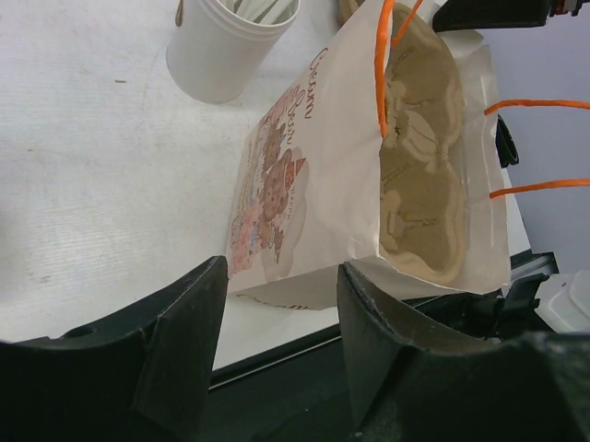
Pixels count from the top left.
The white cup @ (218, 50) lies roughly 30.3 cm from the fingertips.
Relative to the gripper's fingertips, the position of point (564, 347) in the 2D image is lower.
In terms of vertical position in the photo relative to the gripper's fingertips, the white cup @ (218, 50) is further up.
